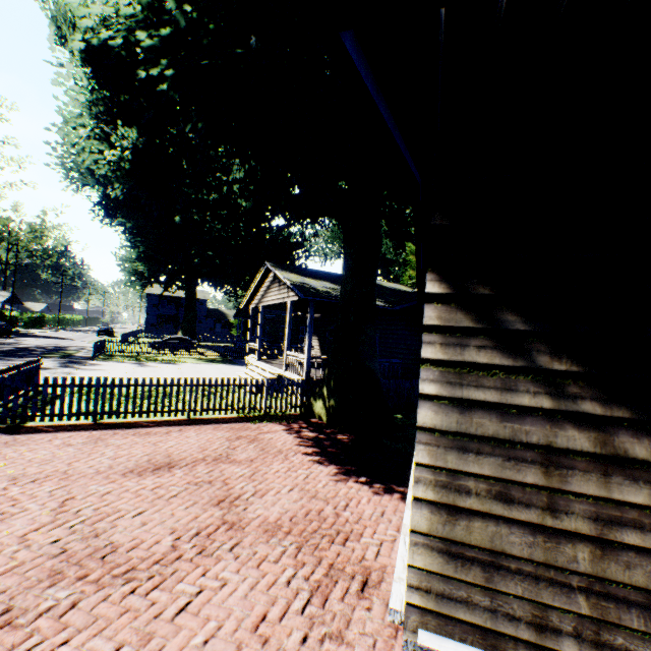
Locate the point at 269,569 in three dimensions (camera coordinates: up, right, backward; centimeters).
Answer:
(-306, -71, -409)

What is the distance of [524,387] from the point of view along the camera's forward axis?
207 centimetres

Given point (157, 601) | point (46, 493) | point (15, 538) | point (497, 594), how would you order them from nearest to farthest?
point (497, 594) < point (157, 601) < point (15, 538) < point (46, 493)

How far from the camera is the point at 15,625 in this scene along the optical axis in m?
3.11

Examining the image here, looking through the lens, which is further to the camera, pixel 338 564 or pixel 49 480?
pixel 49 480

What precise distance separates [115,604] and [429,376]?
160 inches

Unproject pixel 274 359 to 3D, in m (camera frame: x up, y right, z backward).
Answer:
(-2.38, -3.59, -22.77)

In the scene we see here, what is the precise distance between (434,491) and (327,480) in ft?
16.4

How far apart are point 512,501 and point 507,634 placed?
0.81 meters

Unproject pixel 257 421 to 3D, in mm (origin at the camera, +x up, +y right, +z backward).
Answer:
(-3082, -2169, -10438)

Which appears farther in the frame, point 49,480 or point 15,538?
point 49,480

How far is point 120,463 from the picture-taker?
678 centimetres

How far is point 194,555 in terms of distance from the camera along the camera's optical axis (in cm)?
423

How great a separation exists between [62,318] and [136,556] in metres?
90.8

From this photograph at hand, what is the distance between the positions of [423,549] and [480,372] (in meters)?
1.26

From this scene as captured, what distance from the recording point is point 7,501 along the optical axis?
511cm

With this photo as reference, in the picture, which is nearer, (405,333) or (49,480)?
(49,480)

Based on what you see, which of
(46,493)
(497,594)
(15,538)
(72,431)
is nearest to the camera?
(497,594)

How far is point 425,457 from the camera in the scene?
2.23 m

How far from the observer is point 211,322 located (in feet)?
208

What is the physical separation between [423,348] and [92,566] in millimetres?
4741

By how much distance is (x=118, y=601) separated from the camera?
11.3 feet

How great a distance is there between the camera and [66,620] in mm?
3195
